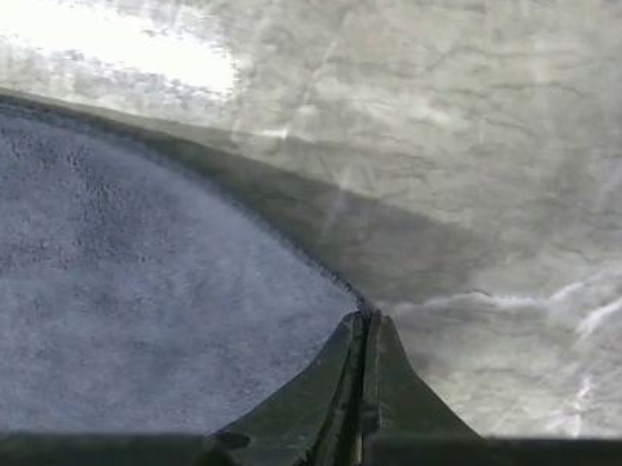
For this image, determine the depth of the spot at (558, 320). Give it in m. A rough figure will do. roughly 0.20 m
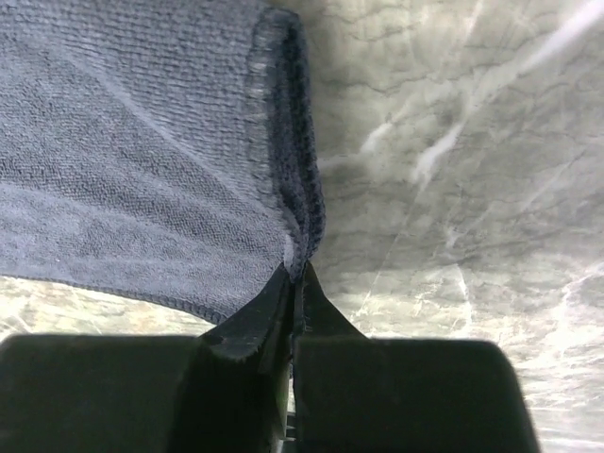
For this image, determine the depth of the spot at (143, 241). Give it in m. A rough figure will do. roughly 0.15 m
